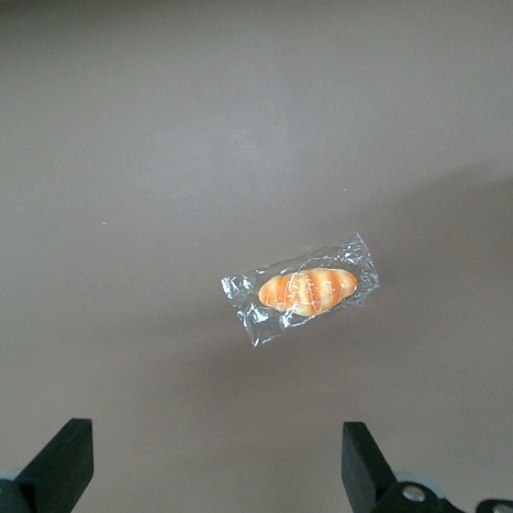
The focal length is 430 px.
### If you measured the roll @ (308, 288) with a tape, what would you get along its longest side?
It comes to about 13.4 cm.

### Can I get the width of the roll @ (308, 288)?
Around 6.5 cm, I'd say.

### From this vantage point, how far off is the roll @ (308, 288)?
57.9 cm, roughly.

